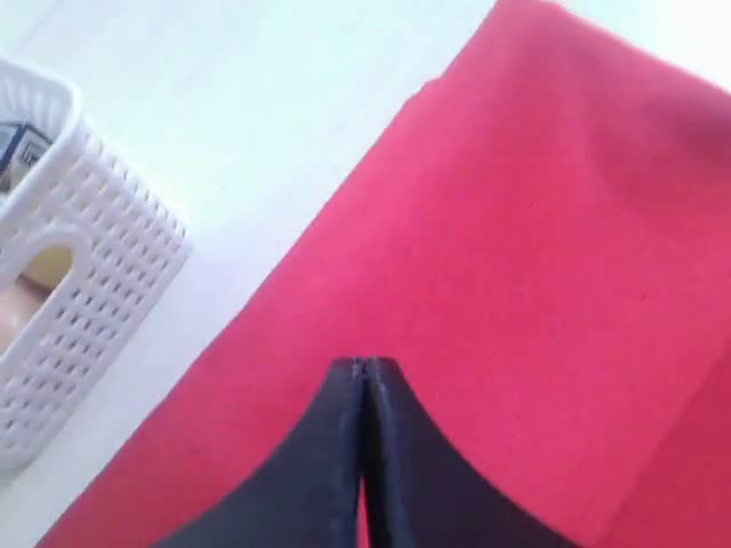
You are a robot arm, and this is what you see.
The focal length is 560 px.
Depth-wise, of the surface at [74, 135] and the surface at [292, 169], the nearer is the surface at [74, 135].
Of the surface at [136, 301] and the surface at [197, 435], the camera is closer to the surface at [197, 435].
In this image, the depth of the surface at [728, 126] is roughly 20.1 centimetres.
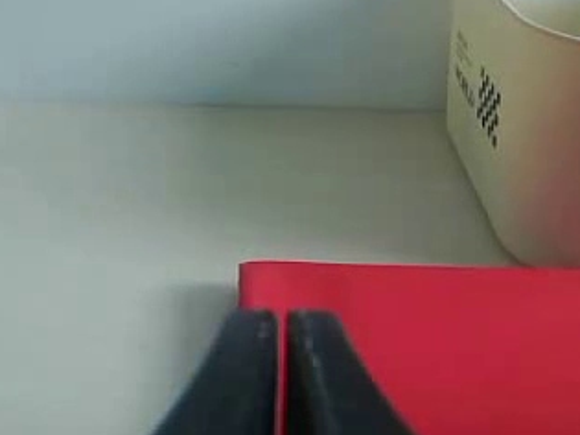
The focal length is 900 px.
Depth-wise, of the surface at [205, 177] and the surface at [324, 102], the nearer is the surface at [205, 177].
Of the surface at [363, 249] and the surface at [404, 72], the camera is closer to the surface at [363, 249].
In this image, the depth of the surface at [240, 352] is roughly 10.5 centimetres.
